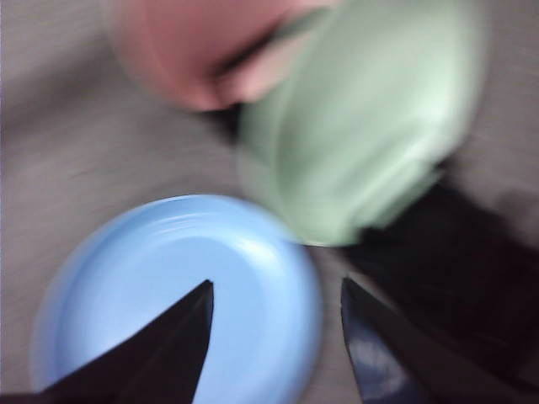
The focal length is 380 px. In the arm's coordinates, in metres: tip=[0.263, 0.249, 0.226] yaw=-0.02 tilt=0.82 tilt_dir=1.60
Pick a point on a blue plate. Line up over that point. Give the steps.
Blue plate: at (169, 244)
Where the gripper would land: (285, 344)
Gap right in the image: about -0.102 m
Gap up in the image: about 0.081 m
Image right, in the arm's axes = (cos(yaw), sin(yaw)) = (cos(-0.02), sin(-0.02)) = (1.000, -0.020)
Image up, in the arm's axes = (-sin(yaw), cos(yaw)) = (0.020, 1.000)
Move = gap right * image right + gap up * image up = -0.102 * (1.000, -0.020) + 0.081 * (0.020, 1.000) = (-0.100, 0.083) m
Goal = tip + move = (0.263, 0.249) + (-0.100, 0.083) = (0.163, 0.332) m
Length of the move = sqrt((-0.100)^2 + 0.083^2) = 0.130 m
Already lined up (within 0.02 m)? 0.130 >= 0.02, so no
